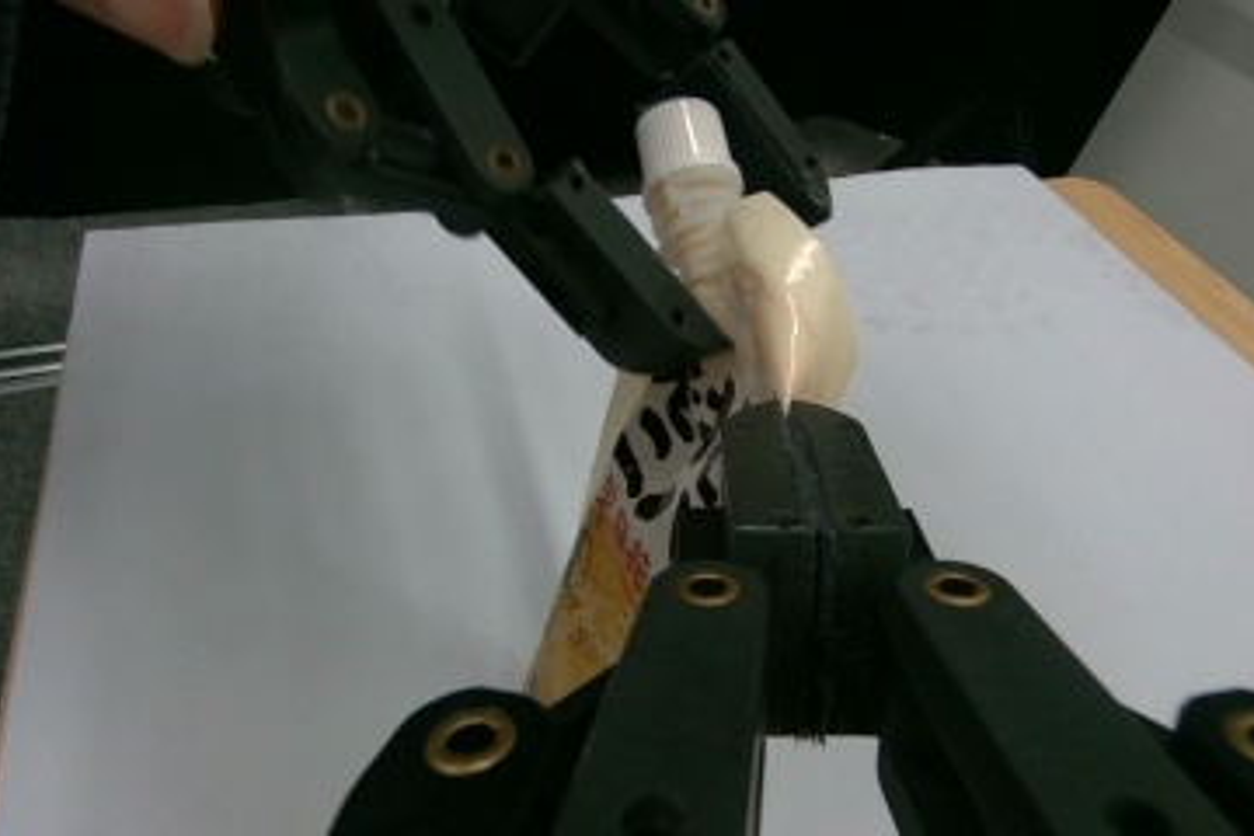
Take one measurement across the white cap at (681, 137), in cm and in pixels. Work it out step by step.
True size ≈ 1.5 cm
Edges: (638, 144), (724, 131)
Size in pixels = √((724 - 638)² + (144 - 131)²) = 87 px
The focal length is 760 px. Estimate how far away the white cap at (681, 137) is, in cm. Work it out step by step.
Distance from the camera = focal length × true size / size in pixels = 760 × 1.5 / 87 = 13.1 cm
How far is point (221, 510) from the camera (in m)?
0.241
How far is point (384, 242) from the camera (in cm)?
34.3
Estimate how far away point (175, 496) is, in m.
0.242
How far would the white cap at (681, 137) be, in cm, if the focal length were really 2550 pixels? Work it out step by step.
Distance from the camera = focal length × true size / size in pixels = 2550 × 1.5 / 87 = 44.0 cm
